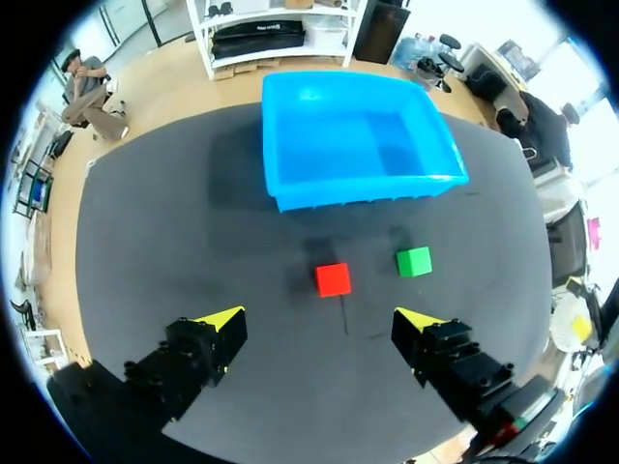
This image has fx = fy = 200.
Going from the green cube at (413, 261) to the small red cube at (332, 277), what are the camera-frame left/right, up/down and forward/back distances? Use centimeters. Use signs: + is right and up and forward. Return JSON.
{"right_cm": -9.0, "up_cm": -1.2, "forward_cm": -1.3}
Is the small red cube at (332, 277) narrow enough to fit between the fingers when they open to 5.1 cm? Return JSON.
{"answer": true}
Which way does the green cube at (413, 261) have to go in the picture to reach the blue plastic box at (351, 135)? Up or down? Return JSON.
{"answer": "up"}
